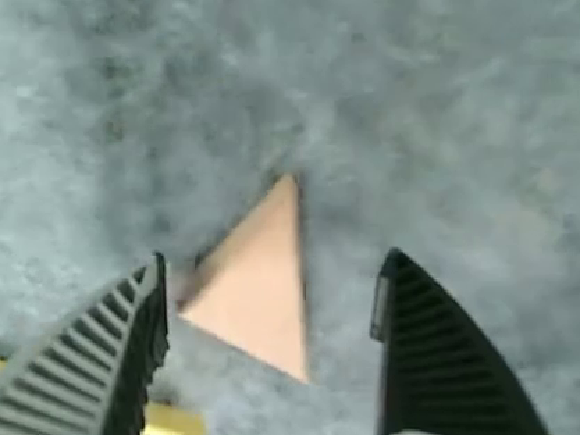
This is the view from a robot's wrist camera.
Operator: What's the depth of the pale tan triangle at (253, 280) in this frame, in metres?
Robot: around 0.136 m
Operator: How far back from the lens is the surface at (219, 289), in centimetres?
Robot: around 13.6 cm
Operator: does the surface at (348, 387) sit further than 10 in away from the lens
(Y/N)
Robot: N
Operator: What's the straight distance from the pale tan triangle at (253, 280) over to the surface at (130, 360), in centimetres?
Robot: around 4.1 cm
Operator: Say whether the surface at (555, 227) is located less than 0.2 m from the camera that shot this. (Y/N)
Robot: Y
